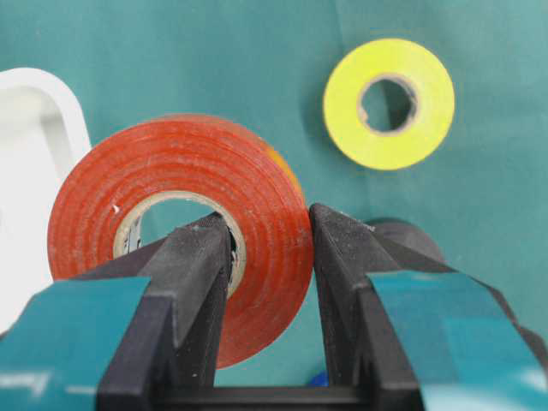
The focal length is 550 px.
Q1. Range to the round red tape roll seen at [276, 231]?
A) 20.6 centimeters
B) 14.1 centimeters
C) 30.1 centimeters
A1. B

Q2. How much distance separates the camera from the surface at [513, 119]?
A) 65.9 centimeters
B) 33.1 centimeters
C) 46.7 centimeters
D) 23.4 centimeters
A2. B

Q3. How far off is the round red tape roll seen at [276, 231] from the surface at [353, 241]?
A3. 2.6 centimeters

Q4. Please verify whether the lens is less than 30 centimeters from the surface at [353, 241].
A) Yes
B) No
A4. A

